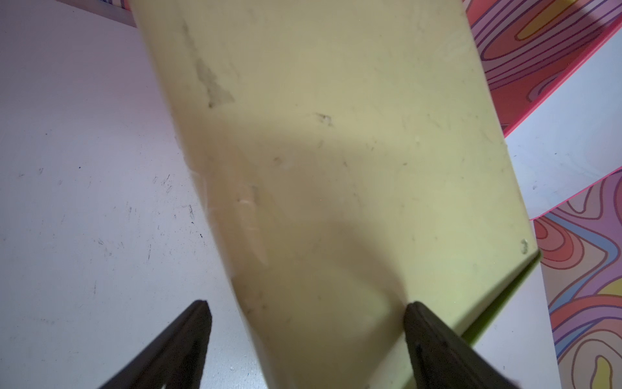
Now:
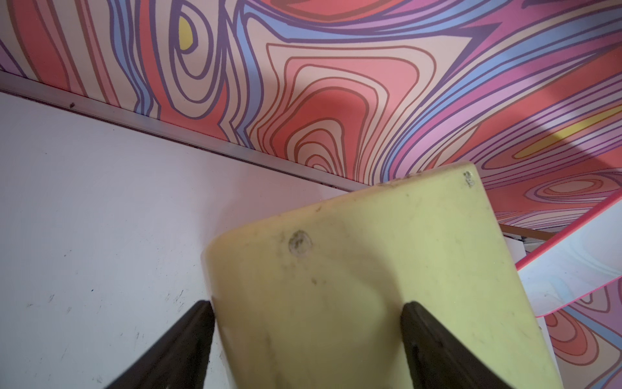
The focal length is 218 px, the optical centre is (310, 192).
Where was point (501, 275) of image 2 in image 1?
[466, 79]
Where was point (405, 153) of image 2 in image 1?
hidden
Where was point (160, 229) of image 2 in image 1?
[139, 117]
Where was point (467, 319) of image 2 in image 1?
[420, 98]
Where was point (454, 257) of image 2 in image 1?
[410, 40]
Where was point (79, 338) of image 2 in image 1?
[75, 207]
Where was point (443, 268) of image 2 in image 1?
[396, 44]
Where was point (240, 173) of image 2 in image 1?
hidden
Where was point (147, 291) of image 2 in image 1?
[134, 173]
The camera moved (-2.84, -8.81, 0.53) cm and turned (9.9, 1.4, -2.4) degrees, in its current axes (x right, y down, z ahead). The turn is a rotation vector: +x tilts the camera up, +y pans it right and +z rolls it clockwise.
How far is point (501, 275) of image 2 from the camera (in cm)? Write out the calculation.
Match in image 1: (466, 79)
Lens distortion: small, but non-square pixels can throw off triangulation
Depth by eye ≈ 14.1 cm
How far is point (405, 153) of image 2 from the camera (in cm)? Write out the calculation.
Match in image 1: hidden, so can't triangulate
Depth by eye ≈ 35.5 cm
